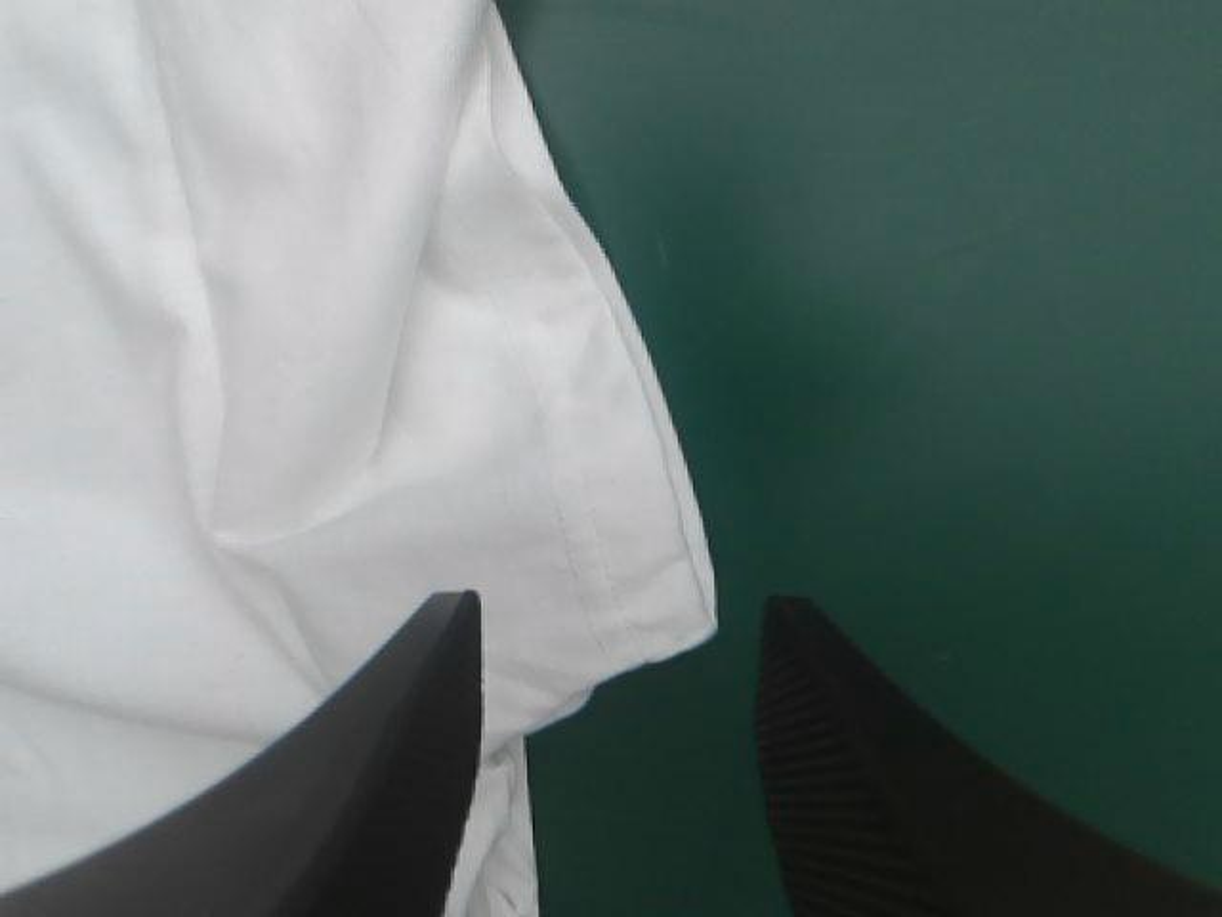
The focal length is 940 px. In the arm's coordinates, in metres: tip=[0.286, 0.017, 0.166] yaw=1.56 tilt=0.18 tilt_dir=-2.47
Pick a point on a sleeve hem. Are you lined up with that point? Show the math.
Sleeve hem: pixel (631, 495)
Where the gripper would land: (652, 512)
Gap right in the picture ≈ -0.005 m
Gap up in the picture ≈ 0.003 m
Picture right, in the arm's axes = (cos(yaw), sin(yaw)) = (cos(1.56), sin(1.56)) = (0.011, 1.000)
Picture up, in the arm's axes = (-sin(yaw), cos(yaw)) = (-1.000, 0.011)
Move = gap right × picture right + gap up × picture up = -0.005 × (0.011, 1.000) + 0.003 × (-1.000, 0.011) = (-0.003, -0.005) m
Target = tip + move = (0.286, 0.017) + (-0.003, -0.005) = (0.283, 0.012) m
Length of the move = √((-0.003)² + (-0.005)²) = 0.006 m
Lined up (within 0.02 m)? 0.006 < 0.02, so yes
